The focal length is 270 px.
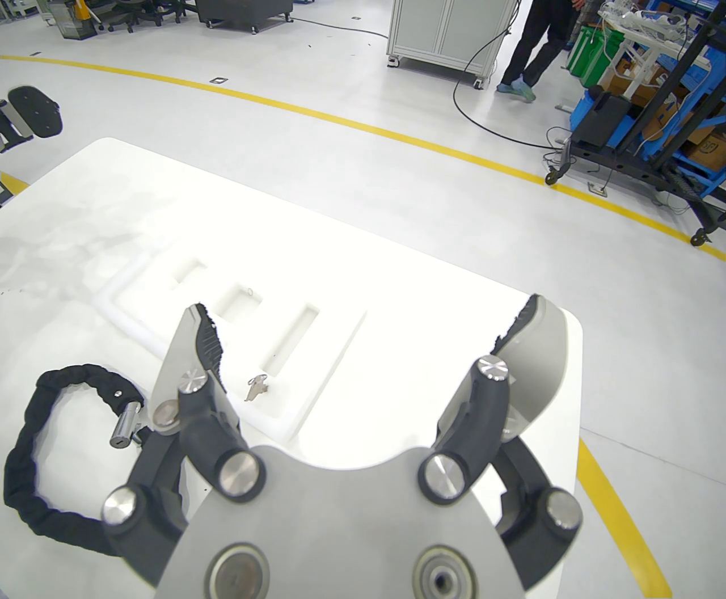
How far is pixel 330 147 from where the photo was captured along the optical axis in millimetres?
1620

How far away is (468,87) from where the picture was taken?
236.4 cm

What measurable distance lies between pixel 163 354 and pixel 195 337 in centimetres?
25.8

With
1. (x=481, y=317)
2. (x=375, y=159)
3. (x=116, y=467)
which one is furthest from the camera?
(x=375, y=159)

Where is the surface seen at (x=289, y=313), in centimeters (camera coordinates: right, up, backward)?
(-7.3, -2.8, -34.3)

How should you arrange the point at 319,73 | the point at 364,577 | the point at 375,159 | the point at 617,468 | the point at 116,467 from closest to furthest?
the point at 364,577 → the point at 116,467 → the point at 617,468 → the point at 375,159 → the point at 319,73

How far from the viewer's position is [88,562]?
0.234m

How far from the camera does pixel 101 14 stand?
275.1 cm

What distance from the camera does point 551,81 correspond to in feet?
9.065

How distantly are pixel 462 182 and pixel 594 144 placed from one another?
0.970m

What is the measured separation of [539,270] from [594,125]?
1.128 m

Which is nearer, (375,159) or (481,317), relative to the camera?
(481,317)

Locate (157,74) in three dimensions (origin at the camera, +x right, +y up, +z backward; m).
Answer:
(-1.527, 1.773, -2.082)

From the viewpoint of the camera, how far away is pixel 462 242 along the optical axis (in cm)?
127.6

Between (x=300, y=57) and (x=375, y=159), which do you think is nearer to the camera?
(x=375, y=159)

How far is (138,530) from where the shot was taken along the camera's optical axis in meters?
0.061

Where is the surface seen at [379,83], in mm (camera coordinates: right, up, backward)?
(282, 1757, -2203)

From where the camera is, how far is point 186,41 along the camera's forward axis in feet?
8.295

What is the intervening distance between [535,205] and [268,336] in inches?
68.24

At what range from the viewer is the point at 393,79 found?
2.272 m

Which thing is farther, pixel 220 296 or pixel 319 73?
pixel 319 73

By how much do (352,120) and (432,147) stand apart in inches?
22.74

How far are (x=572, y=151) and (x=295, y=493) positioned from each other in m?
2.288
